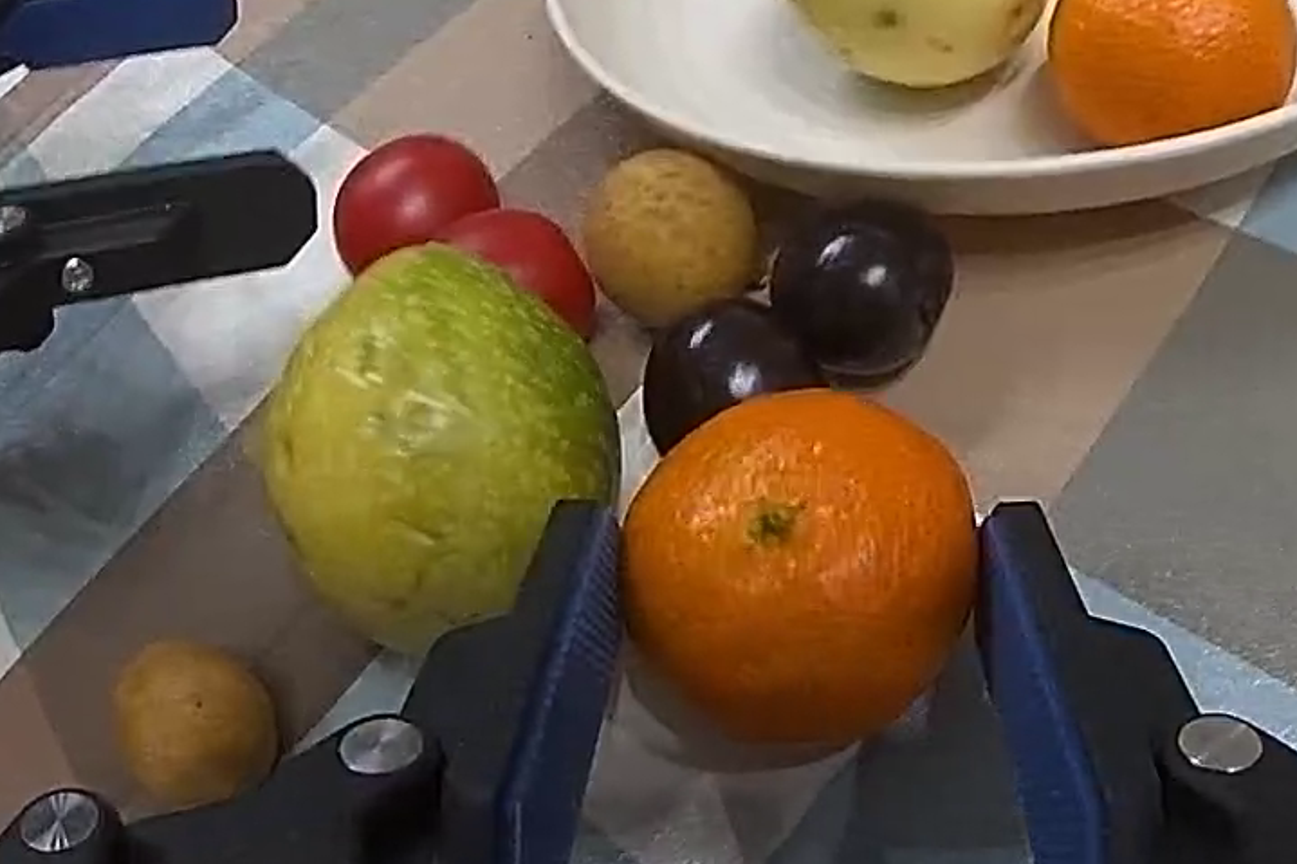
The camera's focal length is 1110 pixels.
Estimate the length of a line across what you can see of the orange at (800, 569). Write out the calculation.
Physical span ≈ 3.9 cm
Opposite edges: (800, 390), (800, 742)
Span in pixels = 742 - 390 = 352 px
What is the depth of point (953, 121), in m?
0.197
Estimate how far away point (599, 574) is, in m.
0.109
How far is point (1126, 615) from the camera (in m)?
0.133
